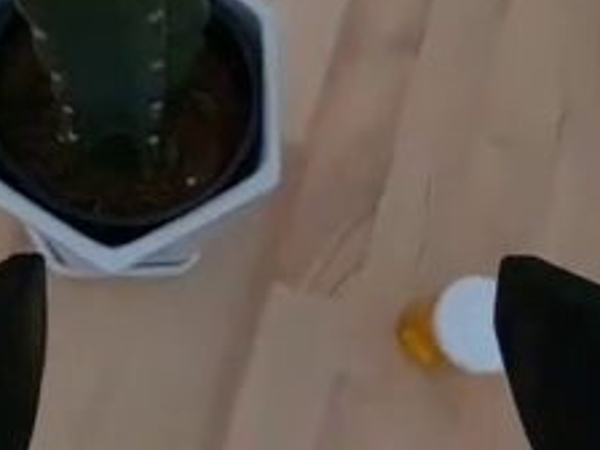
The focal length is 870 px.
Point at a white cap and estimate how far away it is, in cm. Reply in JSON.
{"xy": [464, 333], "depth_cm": 41.3}
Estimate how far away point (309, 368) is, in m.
0.465
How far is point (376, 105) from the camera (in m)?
0.512
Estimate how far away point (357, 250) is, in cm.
48.6
